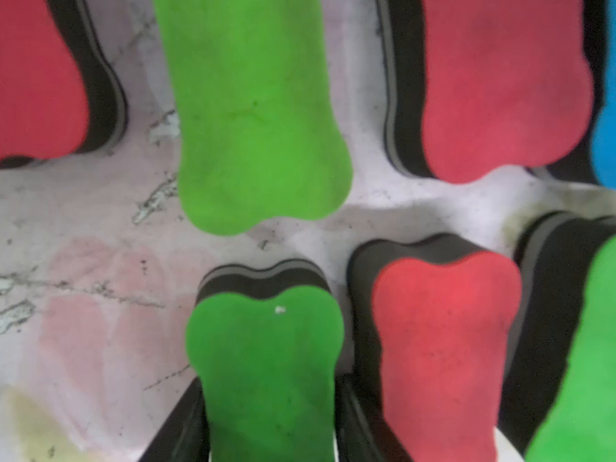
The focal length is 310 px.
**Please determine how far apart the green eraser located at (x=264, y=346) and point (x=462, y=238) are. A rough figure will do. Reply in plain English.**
About 0.06 meters, straight-line.

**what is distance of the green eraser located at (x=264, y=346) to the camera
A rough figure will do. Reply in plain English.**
I'd say 0.07 meters.

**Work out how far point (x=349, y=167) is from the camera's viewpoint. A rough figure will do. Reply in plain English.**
Somewhere near 0.07 meters.

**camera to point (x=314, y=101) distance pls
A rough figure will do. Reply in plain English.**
Around 0.06 meters.

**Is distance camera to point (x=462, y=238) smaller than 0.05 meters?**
No.

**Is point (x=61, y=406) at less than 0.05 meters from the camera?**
No.

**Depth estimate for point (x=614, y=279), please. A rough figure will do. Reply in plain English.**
It's about 0.09 meters away.

